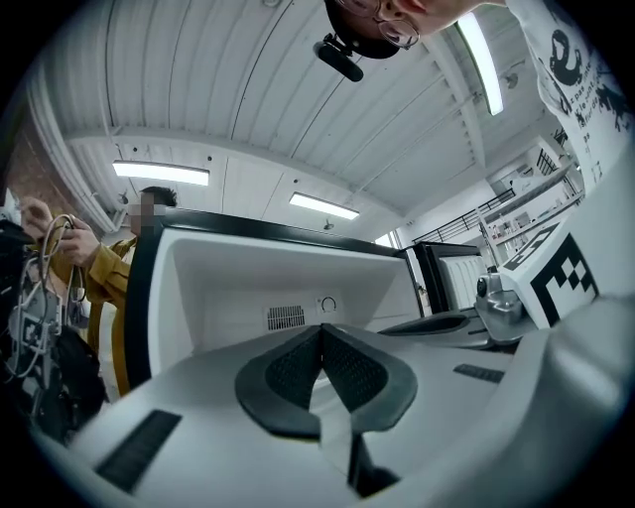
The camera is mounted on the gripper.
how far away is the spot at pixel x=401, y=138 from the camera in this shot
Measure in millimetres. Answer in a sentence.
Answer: The distance between the lens and the spot at pixel x=401, y=138 is 1497 mm.
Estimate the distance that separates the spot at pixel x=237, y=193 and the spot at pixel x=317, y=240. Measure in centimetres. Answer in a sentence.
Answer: The actual distance between the spot at pixel x=237, y=193 and the spot at pixel x=317, y=240 is close to 242.2 cm.
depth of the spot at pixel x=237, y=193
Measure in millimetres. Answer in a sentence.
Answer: The spot at pixel x=237, y=193 has a depth from the camera of 2046 mm.
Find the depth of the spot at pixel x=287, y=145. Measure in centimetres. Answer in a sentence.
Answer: The spot at pixel x=287, y=145 has a depth from the camera of 149.7 cm.
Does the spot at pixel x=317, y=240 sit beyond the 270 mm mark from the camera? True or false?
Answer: false
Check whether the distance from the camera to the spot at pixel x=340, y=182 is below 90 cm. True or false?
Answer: false
